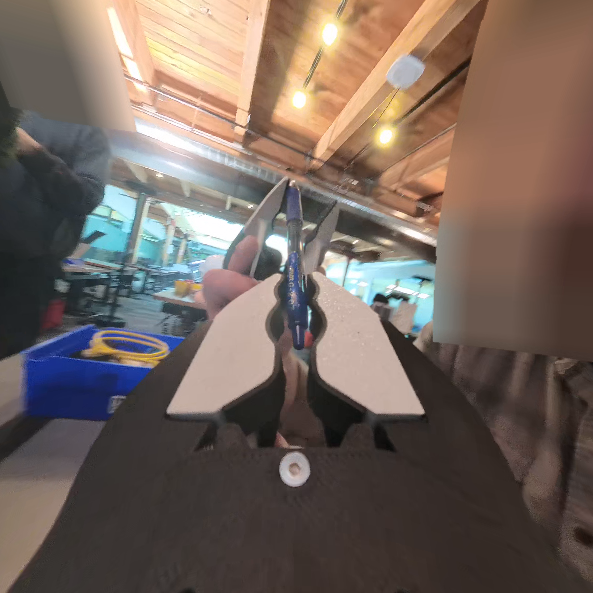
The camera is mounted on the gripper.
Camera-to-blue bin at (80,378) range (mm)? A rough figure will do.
387 mm

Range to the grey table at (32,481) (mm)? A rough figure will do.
285 mm

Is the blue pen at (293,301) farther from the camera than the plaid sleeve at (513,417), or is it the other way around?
The plaid sleeve

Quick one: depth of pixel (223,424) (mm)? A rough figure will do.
62 mm

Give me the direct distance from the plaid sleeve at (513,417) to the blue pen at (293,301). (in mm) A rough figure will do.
312 mm

